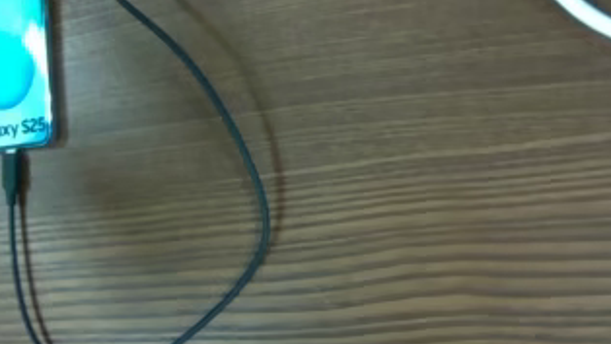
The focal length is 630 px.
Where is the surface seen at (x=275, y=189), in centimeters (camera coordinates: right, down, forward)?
(-1.7, 1.0, 34.9)

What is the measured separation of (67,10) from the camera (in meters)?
0.385

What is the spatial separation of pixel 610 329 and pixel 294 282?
5.91 inches

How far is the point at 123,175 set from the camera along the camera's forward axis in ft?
1.223

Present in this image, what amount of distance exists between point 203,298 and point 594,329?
0.197 meters

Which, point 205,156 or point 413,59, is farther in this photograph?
point 205,156

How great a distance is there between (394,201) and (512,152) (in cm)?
6.2

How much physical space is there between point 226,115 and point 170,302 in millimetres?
114

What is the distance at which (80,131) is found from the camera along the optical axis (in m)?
0.381

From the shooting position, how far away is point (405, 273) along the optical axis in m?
0.331

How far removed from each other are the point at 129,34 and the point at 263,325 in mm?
190

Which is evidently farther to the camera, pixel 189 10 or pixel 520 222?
pixel 189 10

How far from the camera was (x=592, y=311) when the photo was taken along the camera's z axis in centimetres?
30.9

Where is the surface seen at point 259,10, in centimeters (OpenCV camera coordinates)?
(-2.6, -9.1, 35.2)

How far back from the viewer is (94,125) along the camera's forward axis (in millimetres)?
379

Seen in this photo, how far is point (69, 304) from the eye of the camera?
38.1cm

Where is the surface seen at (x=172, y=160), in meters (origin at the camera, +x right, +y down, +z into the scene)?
(-0.079, -0.007, 0.364)

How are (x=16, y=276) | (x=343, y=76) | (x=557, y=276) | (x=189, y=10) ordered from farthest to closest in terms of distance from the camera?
1. (x=16, y=276)
2. (x=189, y=10)
3. (x=343, y=76)
4. (x=557, y=276)

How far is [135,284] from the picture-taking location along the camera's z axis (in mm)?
370

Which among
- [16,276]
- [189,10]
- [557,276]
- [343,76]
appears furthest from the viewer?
[16,276]

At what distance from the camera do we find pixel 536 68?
316 millimetres

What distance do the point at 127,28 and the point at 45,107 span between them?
7.2 centimetres
